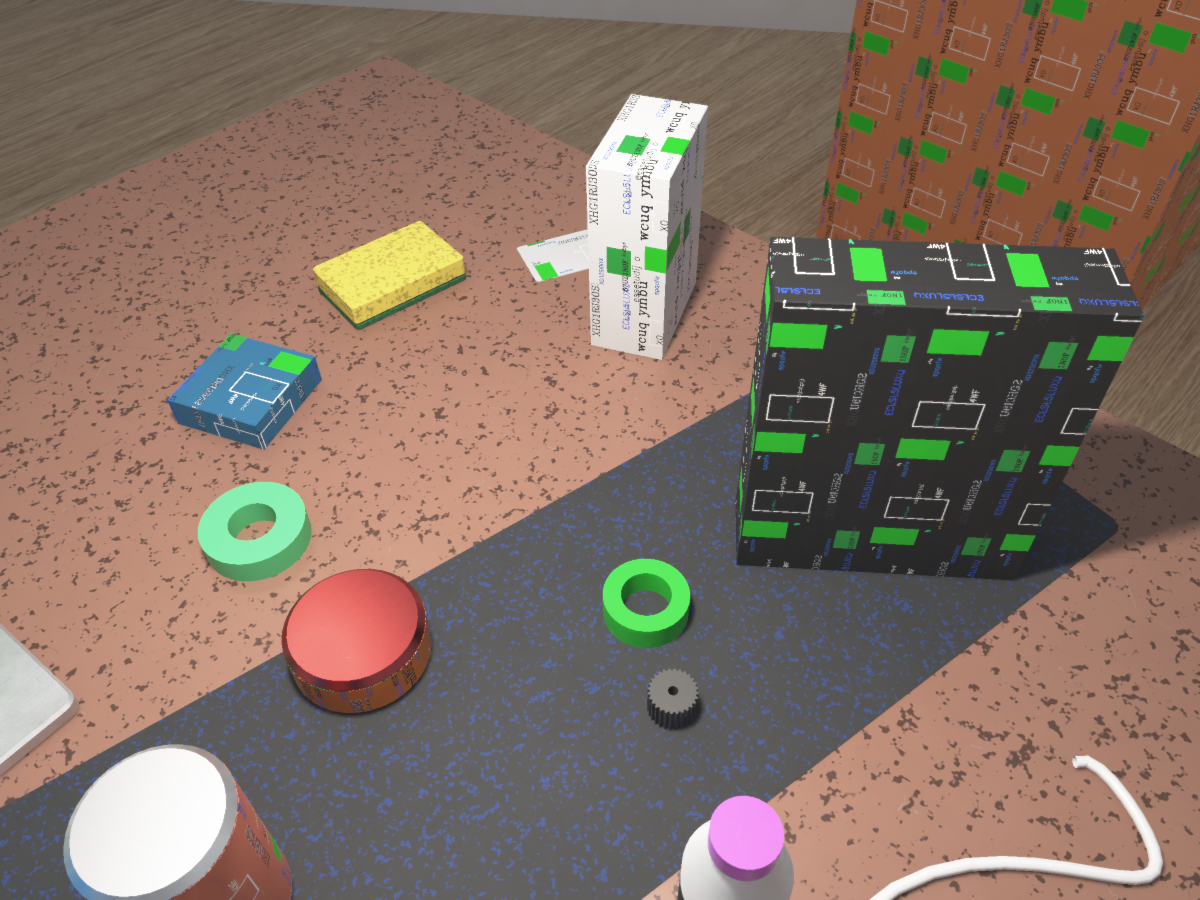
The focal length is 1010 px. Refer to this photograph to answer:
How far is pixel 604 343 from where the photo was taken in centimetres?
80.8

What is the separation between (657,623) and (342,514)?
0.239 m

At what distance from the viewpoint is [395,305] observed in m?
0.839

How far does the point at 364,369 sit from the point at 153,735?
32.1 cm

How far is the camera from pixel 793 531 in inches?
24.91

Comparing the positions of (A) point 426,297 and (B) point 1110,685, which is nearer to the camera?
(B) point 1110,685

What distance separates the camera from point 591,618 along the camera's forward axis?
638 millimetres

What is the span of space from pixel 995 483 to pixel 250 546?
0.466 meters

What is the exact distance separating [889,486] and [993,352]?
0.112m

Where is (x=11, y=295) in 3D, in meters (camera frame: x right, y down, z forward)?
(-0.508, -0.133, 0.869)

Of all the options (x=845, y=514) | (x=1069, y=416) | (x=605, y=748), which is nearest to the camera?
(x=1069, y=416)

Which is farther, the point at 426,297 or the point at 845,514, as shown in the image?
the point at 426,297

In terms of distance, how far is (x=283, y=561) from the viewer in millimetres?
662

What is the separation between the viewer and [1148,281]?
5.772 ft

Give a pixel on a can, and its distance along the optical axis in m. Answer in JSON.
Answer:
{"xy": [357, 640], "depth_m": 0.589}

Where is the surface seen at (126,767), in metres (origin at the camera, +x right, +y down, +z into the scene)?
(-0.215, 0.145, 0.458)

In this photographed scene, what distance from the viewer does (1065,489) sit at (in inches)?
27.71

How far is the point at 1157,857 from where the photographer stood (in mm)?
526
